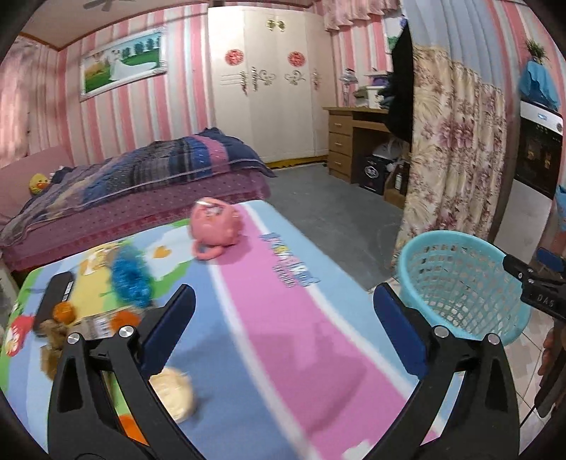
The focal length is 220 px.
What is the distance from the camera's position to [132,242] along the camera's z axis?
365 mm

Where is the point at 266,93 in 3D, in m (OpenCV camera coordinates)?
(-0.190, -1.490, 2.158)

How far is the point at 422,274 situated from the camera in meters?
0.347

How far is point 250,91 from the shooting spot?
2.080m

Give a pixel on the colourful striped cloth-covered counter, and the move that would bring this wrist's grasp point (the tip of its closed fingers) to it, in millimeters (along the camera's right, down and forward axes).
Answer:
[283,318], offset (1, 70, 100)

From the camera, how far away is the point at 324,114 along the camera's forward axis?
2.530 metres

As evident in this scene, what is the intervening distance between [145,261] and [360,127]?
1.872 m

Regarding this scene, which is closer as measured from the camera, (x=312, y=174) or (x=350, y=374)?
(x=350, y=374)

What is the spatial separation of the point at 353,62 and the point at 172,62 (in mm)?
2292

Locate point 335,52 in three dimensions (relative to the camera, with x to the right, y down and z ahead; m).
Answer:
(0.695, -2.277, 2.169)

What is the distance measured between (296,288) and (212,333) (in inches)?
4.60

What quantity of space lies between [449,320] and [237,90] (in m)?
2.523

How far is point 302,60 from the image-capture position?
2111 millimetres

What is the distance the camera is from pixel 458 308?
32.7 cm

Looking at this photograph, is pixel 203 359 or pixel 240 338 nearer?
pixel 203 359

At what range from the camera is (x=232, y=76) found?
6.319ft

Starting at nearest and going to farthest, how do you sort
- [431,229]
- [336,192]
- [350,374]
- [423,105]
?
[350,374] < [423,105] < [431,229] < [336,192]

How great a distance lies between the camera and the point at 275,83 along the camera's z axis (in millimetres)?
2135
